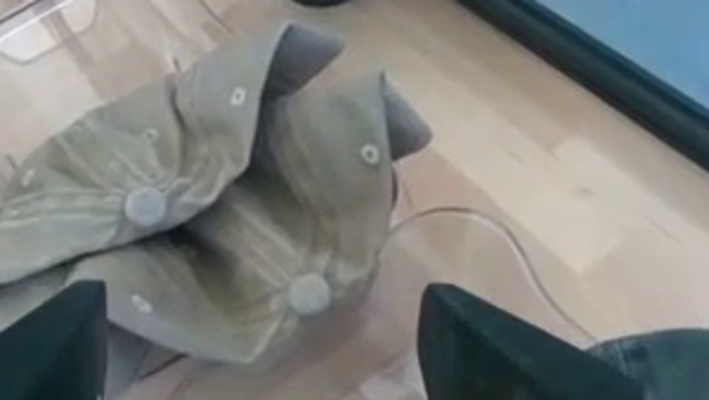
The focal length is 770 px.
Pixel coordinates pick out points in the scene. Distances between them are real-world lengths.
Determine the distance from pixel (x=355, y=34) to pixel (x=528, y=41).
approx 4.5 in

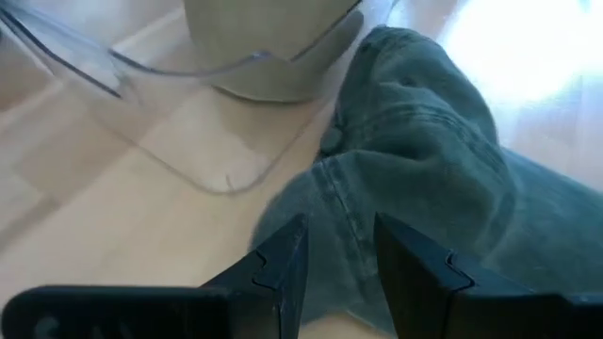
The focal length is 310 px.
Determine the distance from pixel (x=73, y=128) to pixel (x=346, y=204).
approx 8.1 in

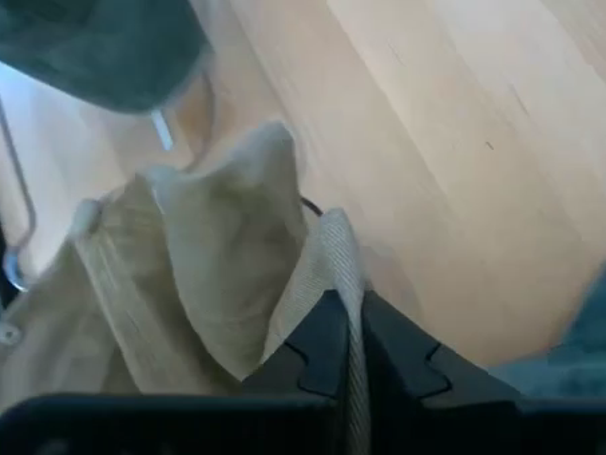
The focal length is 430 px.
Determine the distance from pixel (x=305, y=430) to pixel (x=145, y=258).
approx 6.4 in

